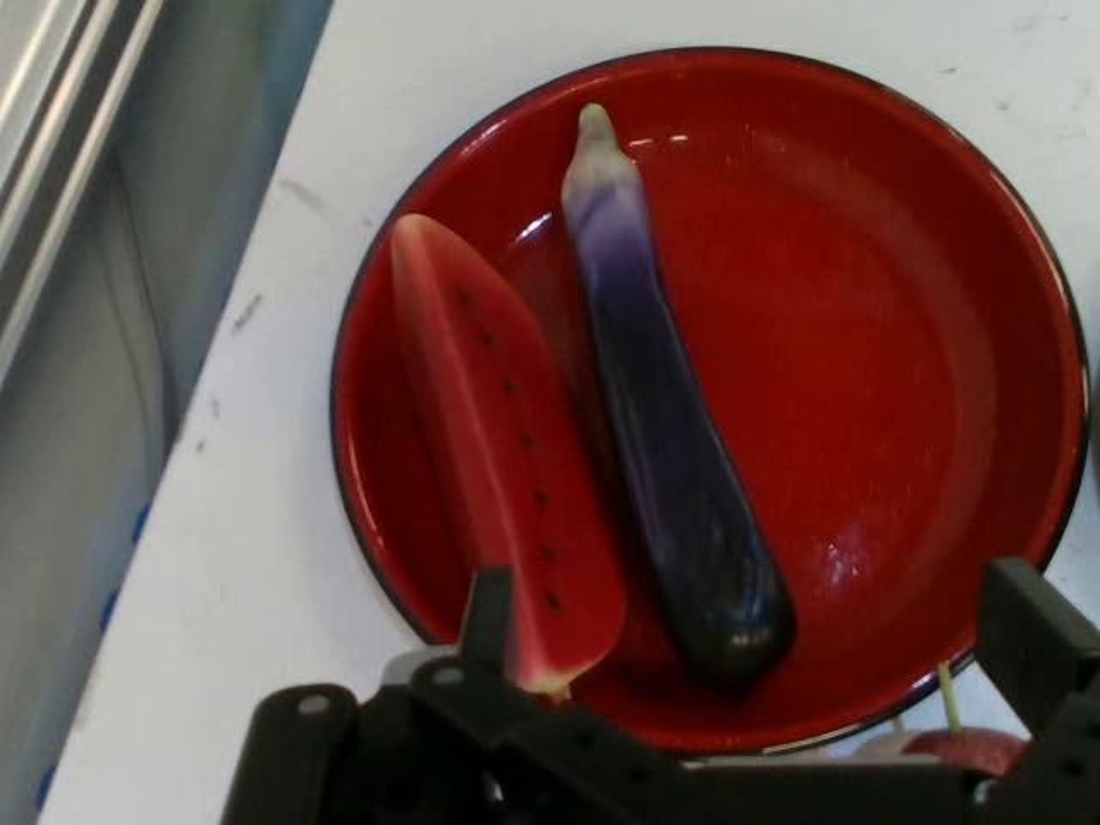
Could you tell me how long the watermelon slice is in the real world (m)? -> 0.149 m
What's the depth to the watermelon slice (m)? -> 0.310 m
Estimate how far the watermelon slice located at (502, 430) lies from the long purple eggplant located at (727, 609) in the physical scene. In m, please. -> 0.086 m
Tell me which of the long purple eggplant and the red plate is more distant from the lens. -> The red plate
